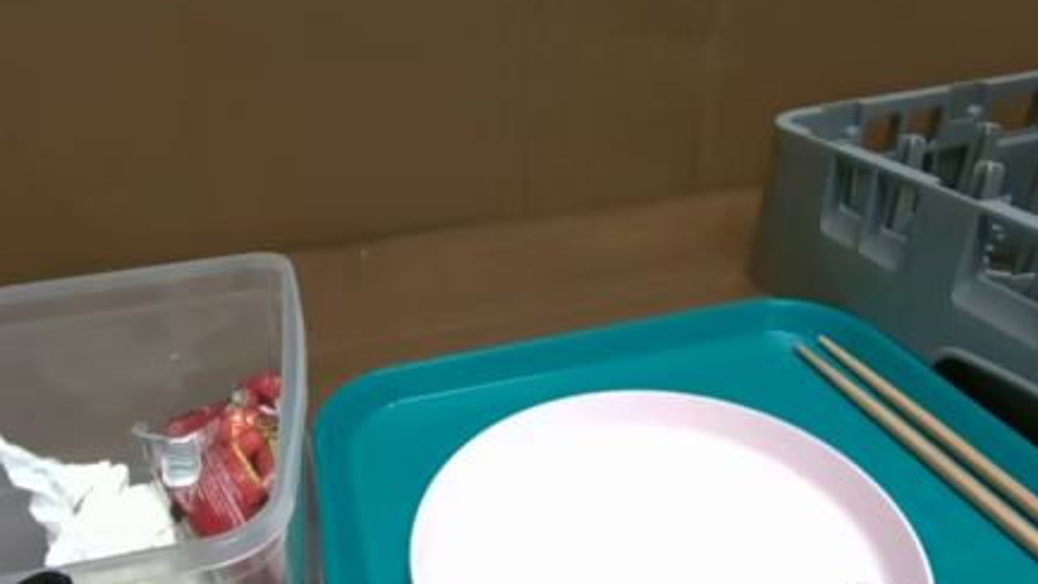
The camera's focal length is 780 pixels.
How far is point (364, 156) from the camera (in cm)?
58.5
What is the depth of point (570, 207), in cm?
63.5
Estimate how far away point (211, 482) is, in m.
0.294
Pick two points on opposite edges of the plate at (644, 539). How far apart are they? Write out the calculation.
True size: about 18.0 cm
Opposite edges: (412, 579), (931, 579)
Apparent size = 931 - 412 = 519 px
